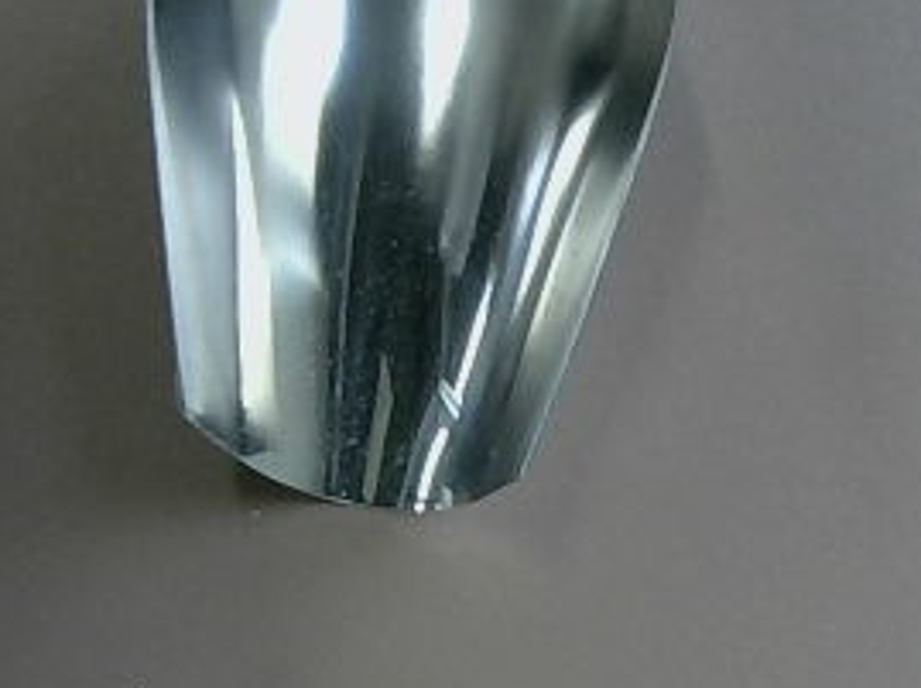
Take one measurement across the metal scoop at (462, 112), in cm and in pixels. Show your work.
Actual span ≈ 9.1 cm
Endpoints: (155, 112), (648, 112)
Apparent span = 648 − 155 = 493 px
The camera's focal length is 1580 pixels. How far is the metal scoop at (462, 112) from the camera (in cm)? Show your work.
Distance = focal length × actual span / apparent span = 1580 × 9.1 / 493 = 29.2 cm
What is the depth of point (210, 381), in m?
0.302
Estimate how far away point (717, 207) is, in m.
0.327
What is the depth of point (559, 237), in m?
0.300
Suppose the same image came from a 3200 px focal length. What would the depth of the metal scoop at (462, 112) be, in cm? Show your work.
Distance = focal length × actual span / apparent span = 3200 × 9.1 / 493 = 59.1 cm
